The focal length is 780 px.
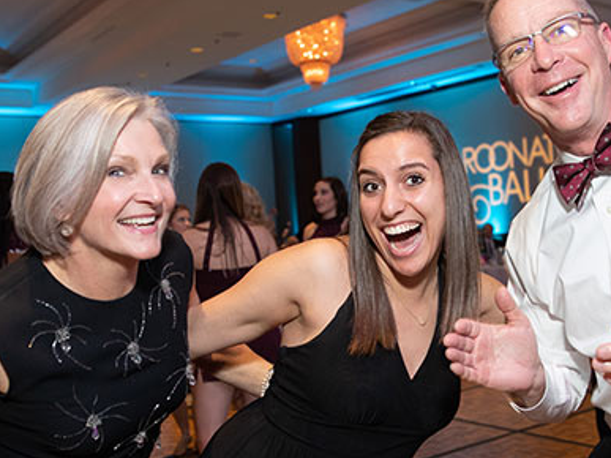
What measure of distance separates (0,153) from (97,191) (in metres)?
13.9

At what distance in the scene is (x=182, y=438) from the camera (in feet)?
14.8

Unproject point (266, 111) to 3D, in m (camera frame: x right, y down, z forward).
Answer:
(-0.77, -2.36, 15.81)

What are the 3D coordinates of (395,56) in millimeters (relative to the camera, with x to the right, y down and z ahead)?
(1421, -2720, 12182)

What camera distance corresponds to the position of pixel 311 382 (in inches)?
71.6

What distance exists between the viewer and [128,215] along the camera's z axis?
5.03 feet

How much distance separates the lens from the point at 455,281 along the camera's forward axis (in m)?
1.90

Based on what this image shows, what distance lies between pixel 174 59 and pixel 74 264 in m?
9.93

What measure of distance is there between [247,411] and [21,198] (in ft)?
2.69

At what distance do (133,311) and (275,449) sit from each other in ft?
1.61

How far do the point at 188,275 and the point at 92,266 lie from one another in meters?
0.32

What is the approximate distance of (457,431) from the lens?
444 cm

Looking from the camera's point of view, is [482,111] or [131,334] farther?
[482,111]

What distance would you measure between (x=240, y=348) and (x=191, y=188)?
13919 mm

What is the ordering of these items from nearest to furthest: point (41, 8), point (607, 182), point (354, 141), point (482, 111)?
point (607, 182) < point (41, 8) < point (482, 111) < point (354, 141)

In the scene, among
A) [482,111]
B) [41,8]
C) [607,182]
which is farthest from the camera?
[482,111]

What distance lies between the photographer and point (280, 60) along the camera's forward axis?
1374 cm

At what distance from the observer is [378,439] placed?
1821 millimetres

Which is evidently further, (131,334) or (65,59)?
(65,59)

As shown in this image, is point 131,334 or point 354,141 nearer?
point 131,334

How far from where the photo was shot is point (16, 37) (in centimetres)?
1156

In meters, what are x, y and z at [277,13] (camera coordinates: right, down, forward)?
(-0.31, -2.43, 8.91)

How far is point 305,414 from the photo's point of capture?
1846 millimetres
